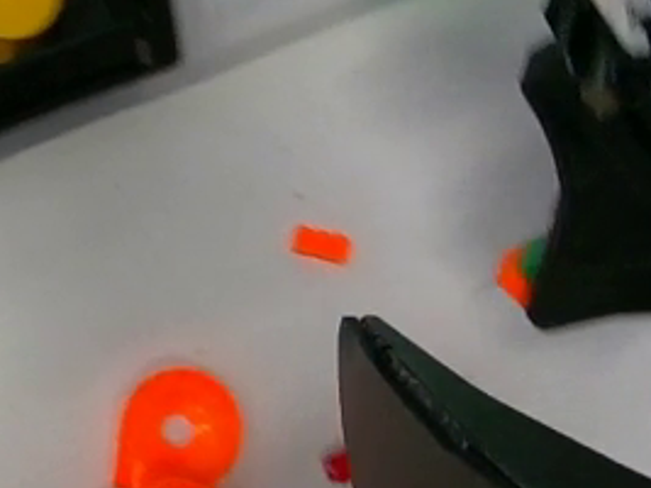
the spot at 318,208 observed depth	0.416 m
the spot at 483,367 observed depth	0.425 m
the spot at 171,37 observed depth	0.370 m
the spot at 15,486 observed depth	0.357 m
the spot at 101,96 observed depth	0.396 m
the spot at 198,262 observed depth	0.396 m
